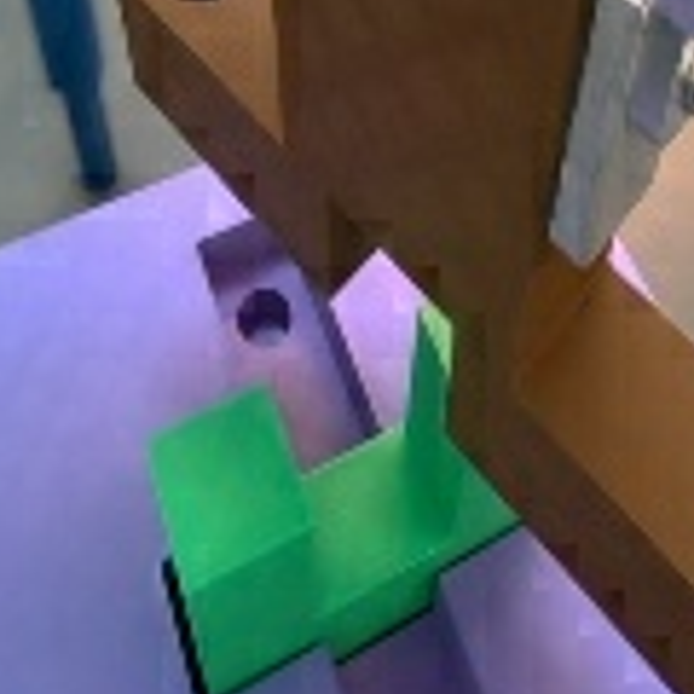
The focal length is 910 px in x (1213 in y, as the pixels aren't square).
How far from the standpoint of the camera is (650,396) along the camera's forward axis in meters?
0.170

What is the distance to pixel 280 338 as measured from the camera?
1.066 ft

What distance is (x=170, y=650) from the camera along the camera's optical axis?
246mm

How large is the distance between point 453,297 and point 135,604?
0.126 m

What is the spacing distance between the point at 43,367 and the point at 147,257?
42mm

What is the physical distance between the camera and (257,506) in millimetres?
205

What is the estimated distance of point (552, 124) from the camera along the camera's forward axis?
0.412ft

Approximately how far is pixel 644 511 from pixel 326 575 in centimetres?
10.4

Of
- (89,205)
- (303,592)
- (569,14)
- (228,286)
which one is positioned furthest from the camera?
(89,205)

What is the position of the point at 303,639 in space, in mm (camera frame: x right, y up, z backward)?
(-11, -56, -242)

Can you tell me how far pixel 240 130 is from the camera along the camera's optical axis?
0.207 metres

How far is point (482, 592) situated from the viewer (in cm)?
25.5

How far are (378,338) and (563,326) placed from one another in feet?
0.386

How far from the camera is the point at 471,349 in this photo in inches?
6.86

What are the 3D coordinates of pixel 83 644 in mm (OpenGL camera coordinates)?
(-69, -58, -247)

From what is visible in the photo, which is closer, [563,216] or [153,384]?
[563,216]

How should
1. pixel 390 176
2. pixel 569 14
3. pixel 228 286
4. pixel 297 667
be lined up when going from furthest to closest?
1. pixel 228 286
2. pixel 297 667
3. pixel 390 176
4. pixel 569 14

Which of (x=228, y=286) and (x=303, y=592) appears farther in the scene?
(x=228, y=286)

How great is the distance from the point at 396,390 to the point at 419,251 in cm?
11.1

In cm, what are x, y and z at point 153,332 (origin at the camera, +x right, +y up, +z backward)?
(-6.0, 0.4, -28.5)

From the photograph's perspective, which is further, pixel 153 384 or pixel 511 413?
pixel 153 384

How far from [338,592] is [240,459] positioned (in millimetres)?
49

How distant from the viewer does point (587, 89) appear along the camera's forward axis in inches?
4.67
